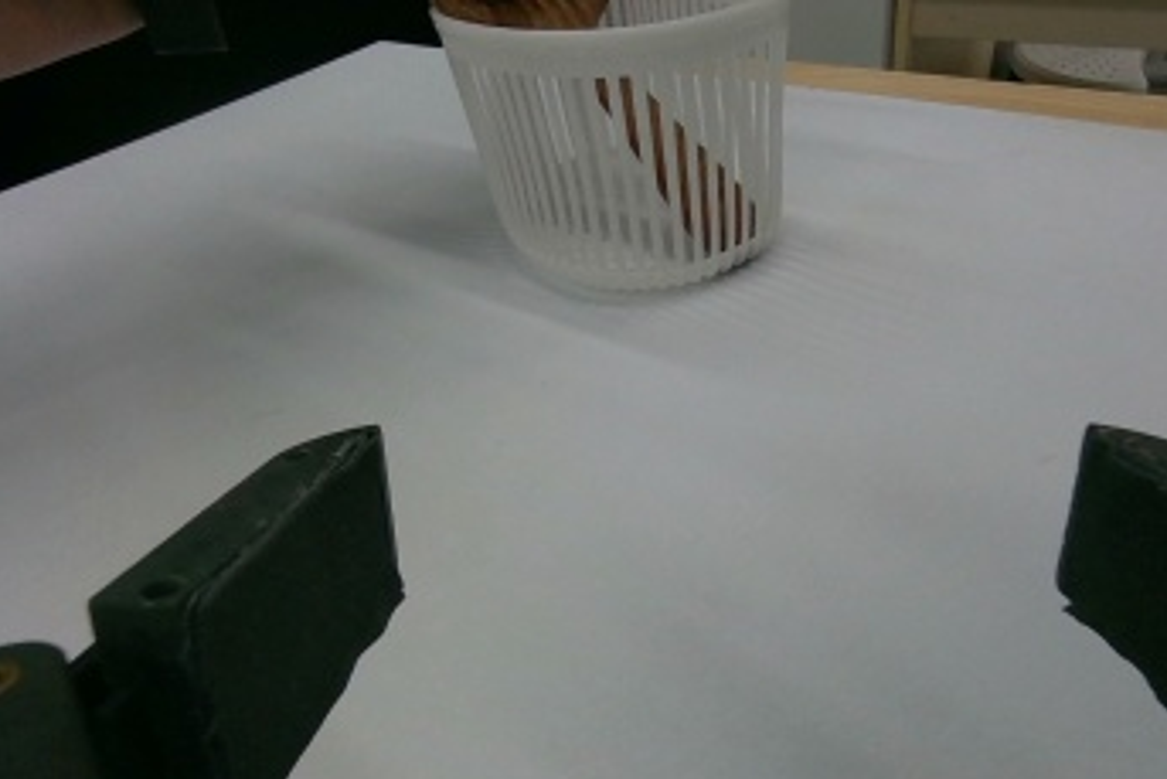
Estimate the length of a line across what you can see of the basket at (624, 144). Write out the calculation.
Actual span: about 11.0 cm
Opposite edges: (478, 146), (780, 146)
Span in the image = 780 - 478 = 302 px
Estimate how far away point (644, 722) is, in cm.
15.7
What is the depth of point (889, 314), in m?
0.25
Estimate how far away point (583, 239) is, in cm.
26.5
